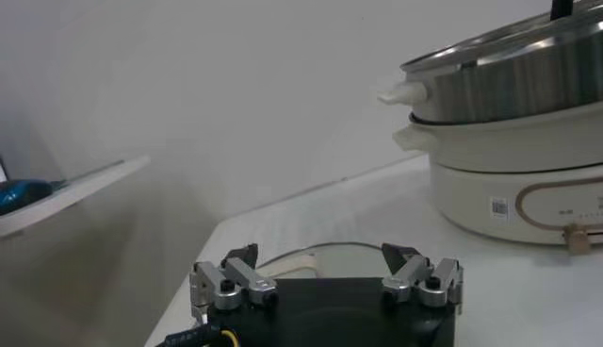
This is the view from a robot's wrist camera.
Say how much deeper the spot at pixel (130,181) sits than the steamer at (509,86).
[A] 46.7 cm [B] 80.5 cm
A
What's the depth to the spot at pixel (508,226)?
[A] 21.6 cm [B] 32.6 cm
B
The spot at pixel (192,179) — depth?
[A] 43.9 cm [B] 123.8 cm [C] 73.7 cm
C
